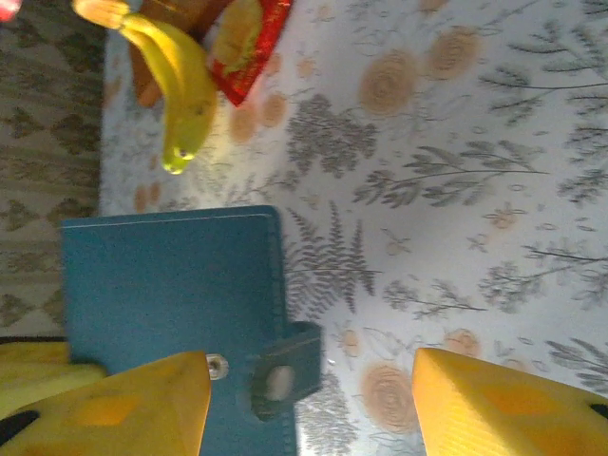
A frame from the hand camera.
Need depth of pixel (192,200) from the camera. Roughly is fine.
39 centimetres

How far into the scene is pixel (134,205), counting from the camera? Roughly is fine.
48 centimetres

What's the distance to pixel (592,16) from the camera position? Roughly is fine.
16 centimetres

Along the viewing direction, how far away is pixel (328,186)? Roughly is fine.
26 centimetres

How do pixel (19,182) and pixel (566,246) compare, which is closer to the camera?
pixel (566,246)

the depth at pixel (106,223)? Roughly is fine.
12 centimetres

